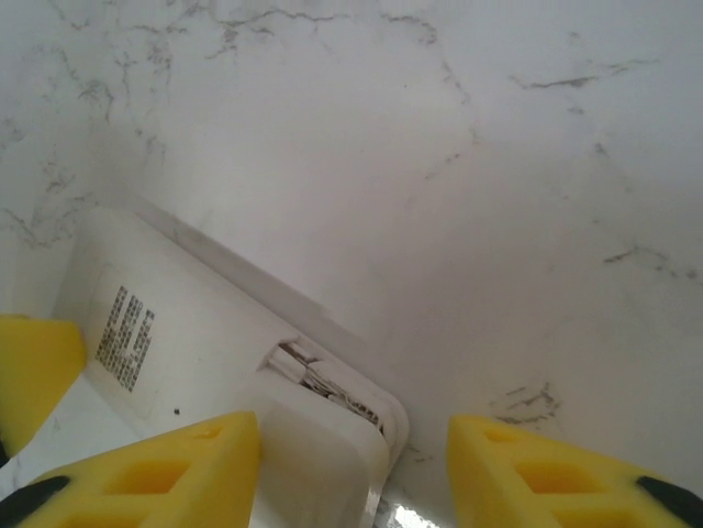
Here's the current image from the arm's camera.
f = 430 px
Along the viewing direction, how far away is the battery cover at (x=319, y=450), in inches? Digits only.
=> 4
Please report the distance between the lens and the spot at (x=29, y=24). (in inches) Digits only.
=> 8
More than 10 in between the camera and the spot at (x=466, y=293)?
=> no
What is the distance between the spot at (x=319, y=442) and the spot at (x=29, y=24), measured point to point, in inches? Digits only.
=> 9
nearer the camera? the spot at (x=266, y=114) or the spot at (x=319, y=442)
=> spot at (x=319, y=442)
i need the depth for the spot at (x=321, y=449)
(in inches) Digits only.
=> 4
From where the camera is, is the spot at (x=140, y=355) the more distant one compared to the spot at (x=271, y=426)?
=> yes
